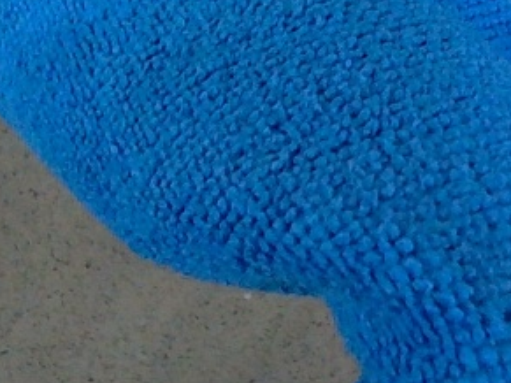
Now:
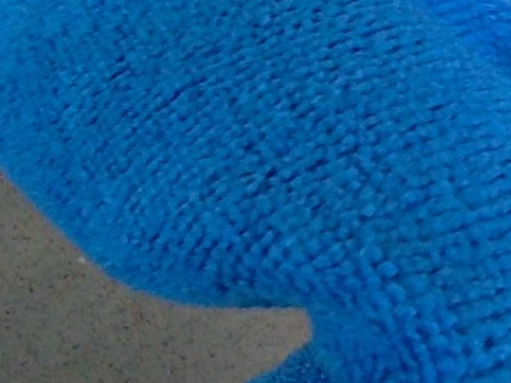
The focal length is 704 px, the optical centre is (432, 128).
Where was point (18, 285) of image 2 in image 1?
[187, 328]
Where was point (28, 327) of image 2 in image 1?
[201, 368]
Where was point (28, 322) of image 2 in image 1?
[200, 363]
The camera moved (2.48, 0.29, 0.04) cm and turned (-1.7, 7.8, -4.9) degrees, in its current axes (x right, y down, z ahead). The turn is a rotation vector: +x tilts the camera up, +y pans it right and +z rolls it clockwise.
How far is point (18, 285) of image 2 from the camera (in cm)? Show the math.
Match in image 1: (187, 328)
Lens distortion: too large to triangulate
Estimated depth ≈ 39.3 cm
